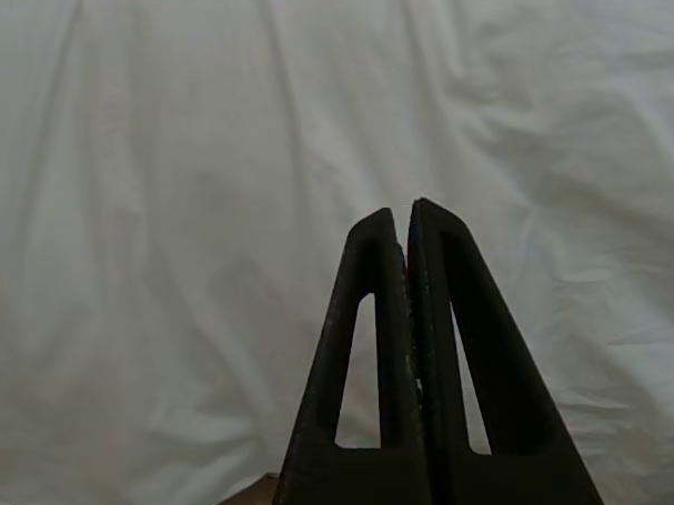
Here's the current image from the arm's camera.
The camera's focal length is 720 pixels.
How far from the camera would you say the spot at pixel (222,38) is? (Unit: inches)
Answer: 18.3 inches.
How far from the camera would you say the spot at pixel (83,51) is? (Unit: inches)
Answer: 19.2 inches.
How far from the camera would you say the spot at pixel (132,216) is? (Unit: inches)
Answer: 19.9 inches.
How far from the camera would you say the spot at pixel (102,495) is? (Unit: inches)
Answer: 24.7 inches.
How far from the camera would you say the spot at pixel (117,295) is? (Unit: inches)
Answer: 21.0 inches.
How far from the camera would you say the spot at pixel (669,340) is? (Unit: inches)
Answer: 18.0 inches.
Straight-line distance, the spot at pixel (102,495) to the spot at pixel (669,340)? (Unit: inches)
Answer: 18.7 inches.
